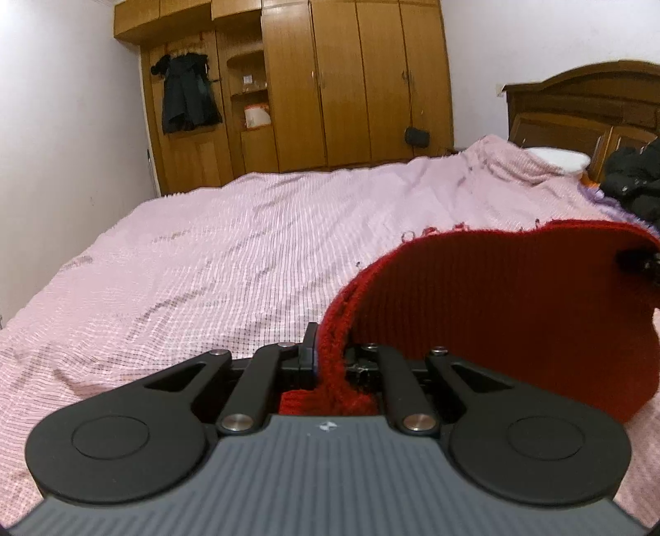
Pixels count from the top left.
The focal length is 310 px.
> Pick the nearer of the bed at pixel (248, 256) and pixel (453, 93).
The bed at pixel (248, 256), by the look of it.
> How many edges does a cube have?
12 edges
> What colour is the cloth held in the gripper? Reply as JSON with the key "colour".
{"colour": "red"}
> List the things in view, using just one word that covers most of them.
Furnishings
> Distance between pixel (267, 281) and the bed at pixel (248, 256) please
Looks like 0.4 feet.
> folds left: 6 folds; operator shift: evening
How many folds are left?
6 folds
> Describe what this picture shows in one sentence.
A gripper holds a piece of cloth in front of a bed with a pale pink cover, with wooden cupboards and a hanging dark jacket behind it.
